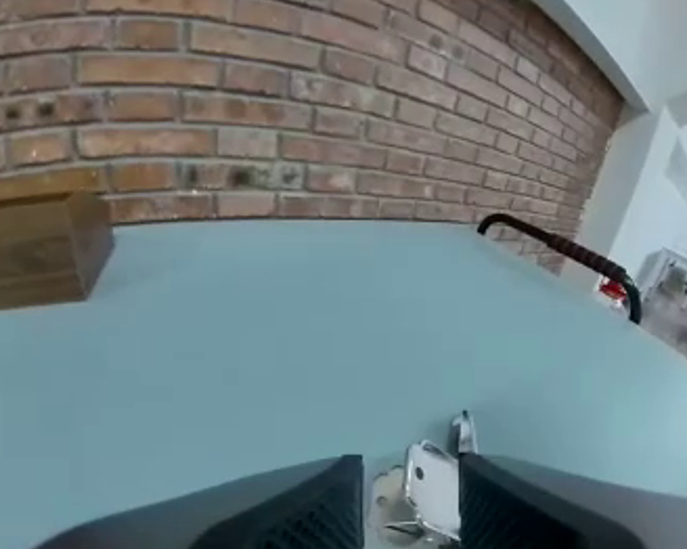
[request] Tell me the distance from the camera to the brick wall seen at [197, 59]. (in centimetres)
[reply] 47.1 cm
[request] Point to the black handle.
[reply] [562, 250]
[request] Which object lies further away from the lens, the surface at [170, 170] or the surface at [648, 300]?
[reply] the surface at [648, 300]
